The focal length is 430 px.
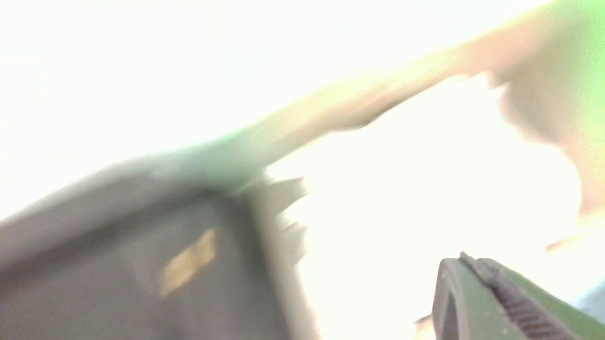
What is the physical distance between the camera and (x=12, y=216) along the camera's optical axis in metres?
0.288

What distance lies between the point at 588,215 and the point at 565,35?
0.549 feet

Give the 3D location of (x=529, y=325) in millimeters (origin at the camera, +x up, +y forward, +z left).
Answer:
(-28, 82, -42)

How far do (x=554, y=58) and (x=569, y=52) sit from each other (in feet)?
0.042

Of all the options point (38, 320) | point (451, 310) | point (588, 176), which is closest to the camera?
point (451, 310)

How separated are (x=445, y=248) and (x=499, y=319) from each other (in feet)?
0.910

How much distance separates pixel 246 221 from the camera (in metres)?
0.345

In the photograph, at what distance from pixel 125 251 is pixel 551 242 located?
346 millimetres

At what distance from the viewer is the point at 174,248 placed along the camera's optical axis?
0.324m

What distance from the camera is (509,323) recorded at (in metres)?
0.084

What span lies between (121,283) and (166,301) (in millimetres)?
34

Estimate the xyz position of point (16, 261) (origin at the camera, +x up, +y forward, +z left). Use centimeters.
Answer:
(-5.5, 28.3, 19.4)

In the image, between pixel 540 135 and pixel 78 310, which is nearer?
pixel 78 310

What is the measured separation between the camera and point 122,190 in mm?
320

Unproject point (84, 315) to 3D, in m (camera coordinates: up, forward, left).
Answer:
(-0.093, 0.289, 0.153)

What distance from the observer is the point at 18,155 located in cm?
30.7

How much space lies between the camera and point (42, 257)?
0.290 m

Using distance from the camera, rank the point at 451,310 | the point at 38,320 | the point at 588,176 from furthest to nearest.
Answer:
the point at 588,176 → the point at 38,320 → the point at 451,310

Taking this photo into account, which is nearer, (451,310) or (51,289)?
(451,310)

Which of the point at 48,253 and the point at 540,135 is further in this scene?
the point at 540,135

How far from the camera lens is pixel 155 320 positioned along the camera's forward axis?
11.92 inches

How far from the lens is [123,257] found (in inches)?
12.22

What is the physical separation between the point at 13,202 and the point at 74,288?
0.071m
